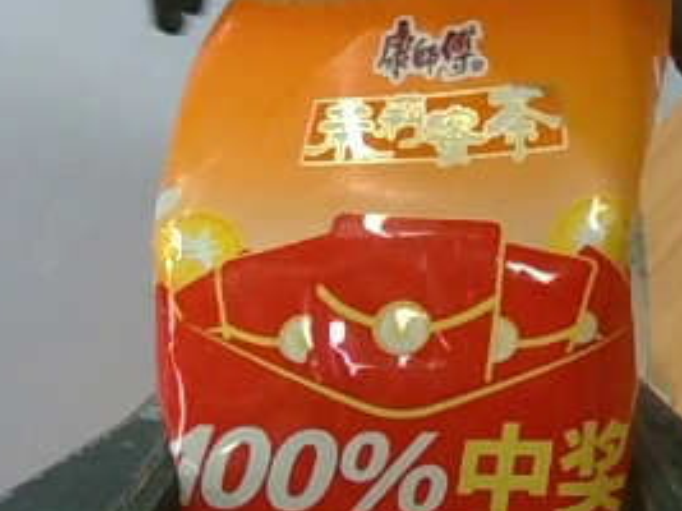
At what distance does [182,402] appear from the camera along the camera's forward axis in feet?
0.324

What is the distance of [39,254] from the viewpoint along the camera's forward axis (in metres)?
0.687

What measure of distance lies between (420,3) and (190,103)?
2.4cm

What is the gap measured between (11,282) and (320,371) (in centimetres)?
62.9

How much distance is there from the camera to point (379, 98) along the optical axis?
0.327 feet

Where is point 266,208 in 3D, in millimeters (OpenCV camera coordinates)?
(-6, -4, 99)

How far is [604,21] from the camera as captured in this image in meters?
0.098

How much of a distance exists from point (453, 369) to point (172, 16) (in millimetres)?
59

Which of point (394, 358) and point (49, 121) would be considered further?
point (49, 121)

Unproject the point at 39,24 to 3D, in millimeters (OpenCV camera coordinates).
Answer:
(-171, -132, 642)

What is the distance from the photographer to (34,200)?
676mm

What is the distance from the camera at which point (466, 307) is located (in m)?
0.093

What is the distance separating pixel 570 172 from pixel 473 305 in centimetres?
1.4

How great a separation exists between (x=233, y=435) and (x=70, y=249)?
2.006ft

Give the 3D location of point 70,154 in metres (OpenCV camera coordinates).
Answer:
(-0.159, -0.060, 0.668)

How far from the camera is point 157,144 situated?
67.1cm

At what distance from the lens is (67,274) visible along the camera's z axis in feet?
2.274

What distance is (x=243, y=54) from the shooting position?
106mm
